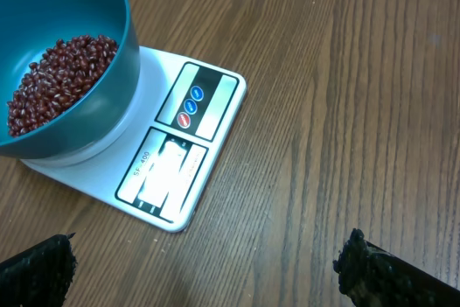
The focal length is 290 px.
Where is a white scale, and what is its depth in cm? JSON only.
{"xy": [142, 169], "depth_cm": 23.6}
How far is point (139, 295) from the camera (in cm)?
21.8
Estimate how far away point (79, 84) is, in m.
0.24
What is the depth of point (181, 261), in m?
0.22
